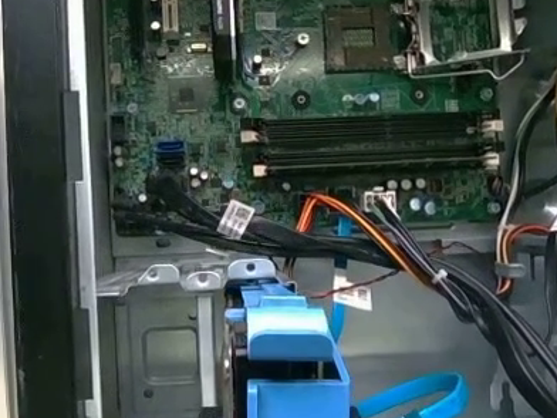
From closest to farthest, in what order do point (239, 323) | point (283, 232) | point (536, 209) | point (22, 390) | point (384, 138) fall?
point (239, 323), point (22, 390), point (283, 232), point (384, 138), point (536, 209)

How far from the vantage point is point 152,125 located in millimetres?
344

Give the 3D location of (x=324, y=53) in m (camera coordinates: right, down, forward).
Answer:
(0.029, -0.098, 0.358)

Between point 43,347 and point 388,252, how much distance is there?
18.4 centimetres

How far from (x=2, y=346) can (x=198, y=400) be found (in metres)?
0.131

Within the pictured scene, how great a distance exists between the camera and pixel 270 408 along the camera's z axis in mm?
113

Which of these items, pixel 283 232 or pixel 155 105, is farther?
pixel 155 105

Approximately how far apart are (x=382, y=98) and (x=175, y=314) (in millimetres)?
190

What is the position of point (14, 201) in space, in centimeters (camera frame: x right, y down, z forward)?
(-8.9, -0.3, 18.4)

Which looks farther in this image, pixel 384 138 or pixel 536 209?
pixel 536 209

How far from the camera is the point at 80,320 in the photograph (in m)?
0.190

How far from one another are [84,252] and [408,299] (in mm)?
243

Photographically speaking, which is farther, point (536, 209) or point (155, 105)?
point (536, 209)

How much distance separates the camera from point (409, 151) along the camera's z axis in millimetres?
351

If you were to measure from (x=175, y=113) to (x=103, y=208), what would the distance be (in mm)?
75

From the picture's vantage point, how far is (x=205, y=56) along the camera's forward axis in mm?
351

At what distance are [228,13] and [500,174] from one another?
0.200 meters

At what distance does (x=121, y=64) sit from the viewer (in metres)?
0.345

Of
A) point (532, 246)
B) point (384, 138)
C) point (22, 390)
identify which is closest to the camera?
point (22, 390)

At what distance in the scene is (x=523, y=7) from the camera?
1.127 ft

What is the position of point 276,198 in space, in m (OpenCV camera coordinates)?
(-0.002, -0.007, 0.348)

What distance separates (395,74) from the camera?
36.2cm

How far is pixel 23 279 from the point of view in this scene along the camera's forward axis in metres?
0.184
